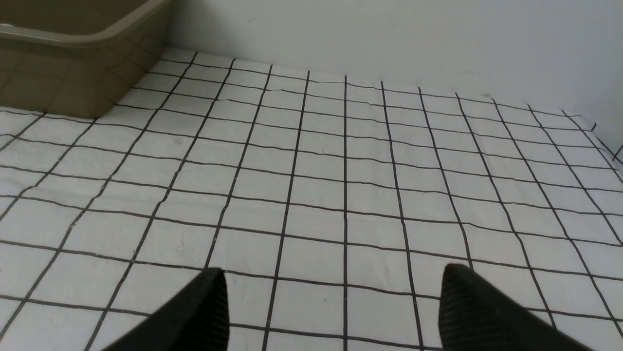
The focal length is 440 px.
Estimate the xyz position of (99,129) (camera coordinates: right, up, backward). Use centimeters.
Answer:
(-21.3, 5.1, -42.6)

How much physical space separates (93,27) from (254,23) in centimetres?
20.1

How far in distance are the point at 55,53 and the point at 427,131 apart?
0.383 metres

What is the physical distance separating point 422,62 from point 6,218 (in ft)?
1.637

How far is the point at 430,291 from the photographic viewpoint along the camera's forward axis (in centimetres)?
32.4

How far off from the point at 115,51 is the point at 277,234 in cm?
24.0

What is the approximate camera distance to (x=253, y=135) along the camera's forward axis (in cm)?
46.2

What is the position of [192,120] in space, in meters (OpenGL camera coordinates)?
(-0.135, 0.066, -0.465)

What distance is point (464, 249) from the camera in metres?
0.367

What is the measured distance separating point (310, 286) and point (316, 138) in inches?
8.00

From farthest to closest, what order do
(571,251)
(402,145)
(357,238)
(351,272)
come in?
1. (402,145)
2. (571,251)
3. (357,238)
4. (351,272)

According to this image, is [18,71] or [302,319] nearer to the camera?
[302,319]

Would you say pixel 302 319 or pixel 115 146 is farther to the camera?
pixel 115 146

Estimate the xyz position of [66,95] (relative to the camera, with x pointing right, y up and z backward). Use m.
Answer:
(-0.237, 0.082, -0.414)

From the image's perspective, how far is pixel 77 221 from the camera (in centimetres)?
32.7

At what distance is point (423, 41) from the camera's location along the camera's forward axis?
1.909ft

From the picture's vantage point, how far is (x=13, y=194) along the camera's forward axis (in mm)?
337

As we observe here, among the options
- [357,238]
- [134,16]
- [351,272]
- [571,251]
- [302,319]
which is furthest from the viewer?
[134,16]

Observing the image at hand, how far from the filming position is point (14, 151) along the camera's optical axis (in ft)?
1.249

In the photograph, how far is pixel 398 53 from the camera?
1.951 feet

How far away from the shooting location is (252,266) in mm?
319

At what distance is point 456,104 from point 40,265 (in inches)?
19.64
